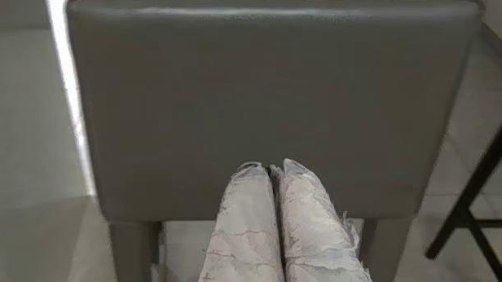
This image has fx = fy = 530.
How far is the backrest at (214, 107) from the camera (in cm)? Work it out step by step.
Real span: about 37.2 cm
Opposite edges: (82, 107), (450, 107)
Span in the image = 450 - 82 = 368 px
Depth = focal length * real span / span in the image = 530 * 37.2 / 368 = 53.6 cm
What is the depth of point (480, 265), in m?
1.33
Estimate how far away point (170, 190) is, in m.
0.61
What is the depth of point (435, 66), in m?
0.51
